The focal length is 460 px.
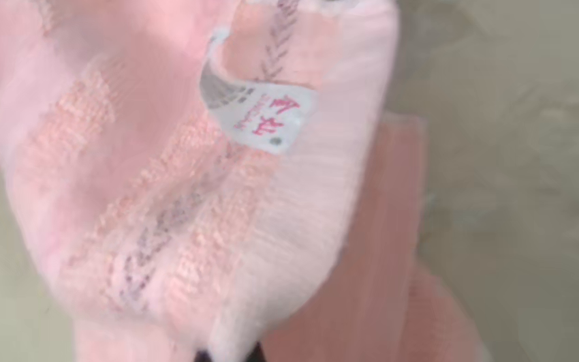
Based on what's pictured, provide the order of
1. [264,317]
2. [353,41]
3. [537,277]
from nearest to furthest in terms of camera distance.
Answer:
[264,317], [353,41], [537,277]

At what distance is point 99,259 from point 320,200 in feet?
0.157

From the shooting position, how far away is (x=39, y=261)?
4.04 inches

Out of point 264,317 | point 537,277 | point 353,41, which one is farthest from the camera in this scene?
point 537,277

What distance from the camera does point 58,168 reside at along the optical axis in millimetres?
106

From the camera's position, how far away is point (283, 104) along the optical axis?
121 millimetres

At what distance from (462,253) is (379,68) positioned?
0.363 ft

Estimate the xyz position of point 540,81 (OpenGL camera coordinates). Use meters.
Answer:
(0.109, 0.043, -0.217)

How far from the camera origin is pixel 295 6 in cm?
14.7

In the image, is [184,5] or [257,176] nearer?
[257,176]

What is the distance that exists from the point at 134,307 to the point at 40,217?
3.4cm

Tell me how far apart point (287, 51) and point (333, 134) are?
40mm

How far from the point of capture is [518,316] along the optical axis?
0.649 feet

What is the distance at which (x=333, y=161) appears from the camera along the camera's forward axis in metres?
0.104

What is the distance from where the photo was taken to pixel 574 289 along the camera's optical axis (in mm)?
197

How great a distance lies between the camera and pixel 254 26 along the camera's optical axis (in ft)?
0.475

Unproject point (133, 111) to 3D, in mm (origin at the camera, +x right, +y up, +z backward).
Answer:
(-42, 18, -118)

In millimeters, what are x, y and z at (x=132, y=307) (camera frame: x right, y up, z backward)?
(-31, -23, -92)

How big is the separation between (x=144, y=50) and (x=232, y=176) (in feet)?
0.179

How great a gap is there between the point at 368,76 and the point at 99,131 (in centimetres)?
7.0

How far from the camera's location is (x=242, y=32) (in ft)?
0.472

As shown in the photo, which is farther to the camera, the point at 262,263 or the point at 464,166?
the point at 464,166

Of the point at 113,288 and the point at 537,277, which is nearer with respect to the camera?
the point at 113,288
